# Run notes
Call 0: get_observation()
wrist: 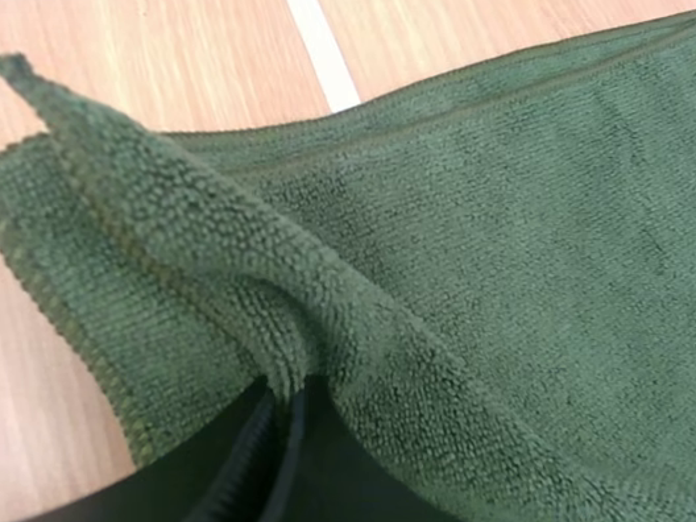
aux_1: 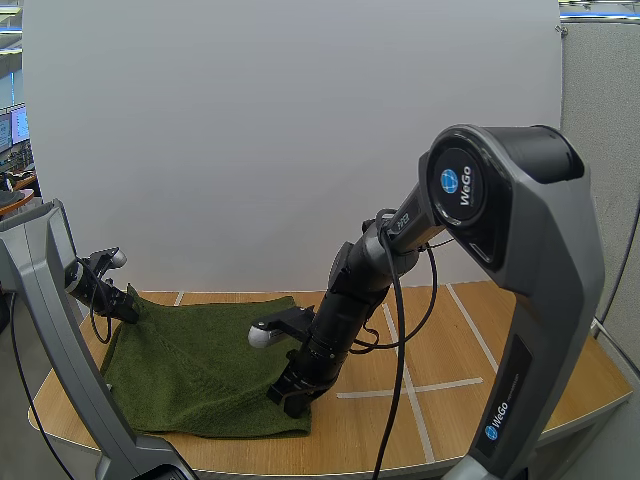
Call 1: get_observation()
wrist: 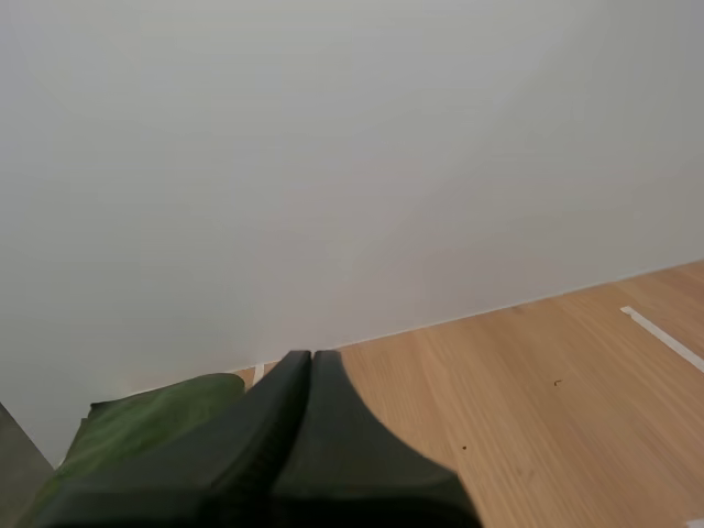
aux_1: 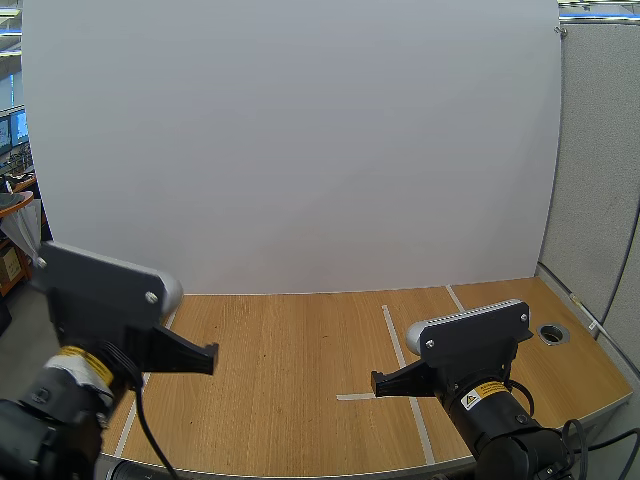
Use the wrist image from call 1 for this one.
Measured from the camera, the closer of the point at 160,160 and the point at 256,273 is the point at 160,160.
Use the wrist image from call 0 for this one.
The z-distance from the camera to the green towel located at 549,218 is 19 cm.
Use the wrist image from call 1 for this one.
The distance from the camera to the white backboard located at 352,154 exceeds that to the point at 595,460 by 13 cm.
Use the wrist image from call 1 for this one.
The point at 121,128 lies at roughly 41 cm from the camera.
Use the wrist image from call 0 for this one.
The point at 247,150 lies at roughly 16 cm from the camera.
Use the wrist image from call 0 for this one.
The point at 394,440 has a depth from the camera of 14 cm.
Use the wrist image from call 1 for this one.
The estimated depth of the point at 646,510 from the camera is 28 cm.
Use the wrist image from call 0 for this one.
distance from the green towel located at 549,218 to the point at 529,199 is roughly 1 cm
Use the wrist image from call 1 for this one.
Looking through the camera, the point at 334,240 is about 49 cm away.
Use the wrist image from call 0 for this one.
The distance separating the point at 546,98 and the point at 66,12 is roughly 17 cm.
